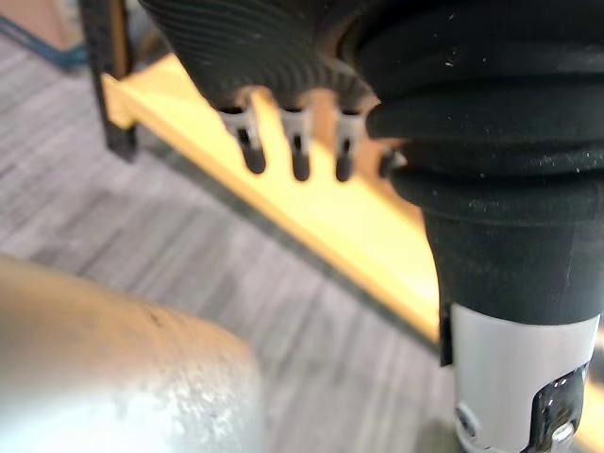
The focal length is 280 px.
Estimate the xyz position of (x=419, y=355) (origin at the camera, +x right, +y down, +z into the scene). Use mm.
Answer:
(277, 304, 727)

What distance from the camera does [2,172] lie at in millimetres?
439

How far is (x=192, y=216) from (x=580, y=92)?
1.896 ft

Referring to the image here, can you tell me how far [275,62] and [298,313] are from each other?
566 millimetres

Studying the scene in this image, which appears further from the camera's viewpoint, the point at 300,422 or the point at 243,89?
the point at 300,422

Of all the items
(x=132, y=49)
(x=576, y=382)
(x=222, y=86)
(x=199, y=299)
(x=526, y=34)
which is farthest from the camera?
(x=199, y=299)

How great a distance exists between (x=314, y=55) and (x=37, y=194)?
57.6cm

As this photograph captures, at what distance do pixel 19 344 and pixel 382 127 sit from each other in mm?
120

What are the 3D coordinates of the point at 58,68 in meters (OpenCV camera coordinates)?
(-0.462, -0.307, 0.522)

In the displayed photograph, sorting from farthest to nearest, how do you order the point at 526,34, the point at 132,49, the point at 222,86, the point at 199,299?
the point at 199,299
the point at 132,49
the point at 222,86
the point at 526,34

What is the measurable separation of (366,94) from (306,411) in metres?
0.602

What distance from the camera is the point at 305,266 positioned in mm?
639

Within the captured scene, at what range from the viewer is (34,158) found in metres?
0.463

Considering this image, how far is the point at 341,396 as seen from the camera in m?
0.598

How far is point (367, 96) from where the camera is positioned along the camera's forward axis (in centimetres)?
9.3

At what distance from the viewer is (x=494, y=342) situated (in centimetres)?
6.8

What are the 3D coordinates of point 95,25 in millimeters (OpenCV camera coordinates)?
(-257, -253, 341)

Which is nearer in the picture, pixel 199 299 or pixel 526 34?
pixel 526 34

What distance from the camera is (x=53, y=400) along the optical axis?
0.080 metres

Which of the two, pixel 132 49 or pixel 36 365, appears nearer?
pixel 36 365

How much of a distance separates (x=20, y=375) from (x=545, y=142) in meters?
0.136

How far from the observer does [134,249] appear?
0.493 meters

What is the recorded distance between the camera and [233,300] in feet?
1.794
